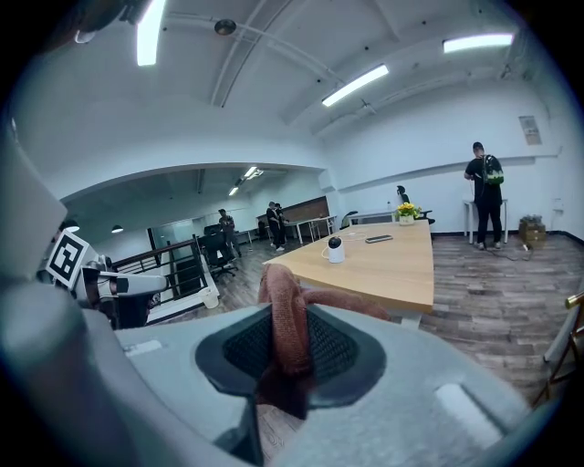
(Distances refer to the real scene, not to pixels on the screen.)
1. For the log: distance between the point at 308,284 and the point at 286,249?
372.2 centimetres
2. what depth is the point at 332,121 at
276.7 centimetres
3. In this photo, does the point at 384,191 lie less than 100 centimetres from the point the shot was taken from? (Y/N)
N
